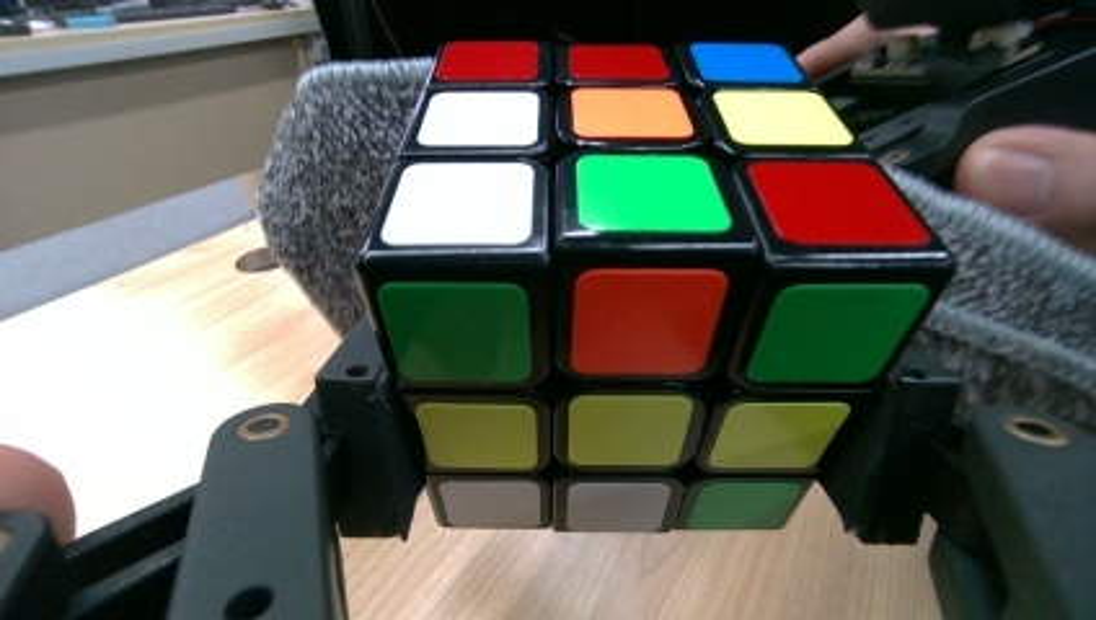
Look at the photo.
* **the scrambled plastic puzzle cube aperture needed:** 0.064 m.
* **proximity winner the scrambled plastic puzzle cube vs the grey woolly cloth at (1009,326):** The scrambled plastic puzzle cube.
